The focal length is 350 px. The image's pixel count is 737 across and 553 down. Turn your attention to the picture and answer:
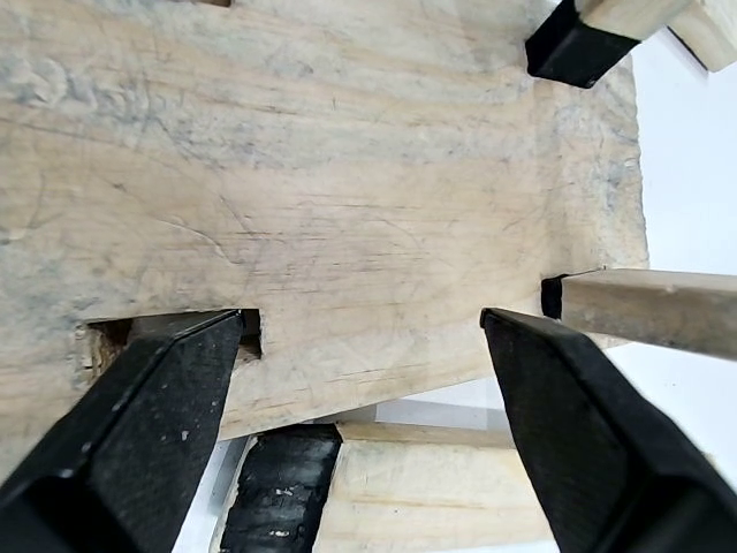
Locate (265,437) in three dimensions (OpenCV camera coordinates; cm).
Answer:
(-2.8, 4.0, 10.1)

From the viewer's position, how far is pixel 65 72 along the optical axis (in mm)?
86

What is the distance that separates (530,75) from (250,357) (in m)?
0.149

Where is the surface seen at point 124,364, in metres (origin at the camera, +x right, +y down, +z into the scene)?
(-0.042, 0.012, 0.062)

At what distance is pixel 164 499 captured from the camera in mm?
63

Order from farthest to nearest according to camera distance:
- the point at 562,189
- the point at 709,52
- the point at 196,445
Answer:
the point at 709,52 > the point at 562,189 > the point at 196,445

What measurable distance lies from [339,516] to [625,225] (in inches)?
6.17

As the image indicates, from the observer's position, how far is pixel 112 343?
0.089 m

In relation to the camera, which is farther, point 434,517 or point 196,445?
point 434,517

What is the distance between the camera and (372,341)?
11.2 centimetres

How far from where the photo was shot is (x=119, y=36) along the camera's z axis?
0.091 meters

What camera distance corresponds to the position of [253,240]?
0.101 metres

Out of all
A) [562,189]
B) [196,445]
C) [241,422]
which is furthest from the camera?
[562,189]

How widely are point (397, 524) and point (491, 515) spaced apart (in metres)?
0.034

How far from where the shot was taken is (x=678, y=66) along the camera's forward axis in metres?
0.182

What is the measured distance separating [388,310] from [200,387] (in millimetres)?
60

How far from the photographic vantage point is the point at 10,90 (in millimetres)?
82

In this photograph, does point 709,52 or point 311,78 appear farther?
point 709,52

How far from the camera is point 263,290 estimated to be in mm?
101

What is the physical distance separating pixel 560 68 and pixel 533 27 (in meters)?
0.021

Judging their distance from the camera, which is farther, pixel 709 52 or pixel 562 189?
pixel 709 52

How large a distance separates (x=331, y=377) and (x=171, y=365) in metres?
0.050

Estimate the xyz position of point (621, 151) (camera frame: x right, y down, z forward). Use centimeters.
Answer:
(11.1, -6.3, 15.1)
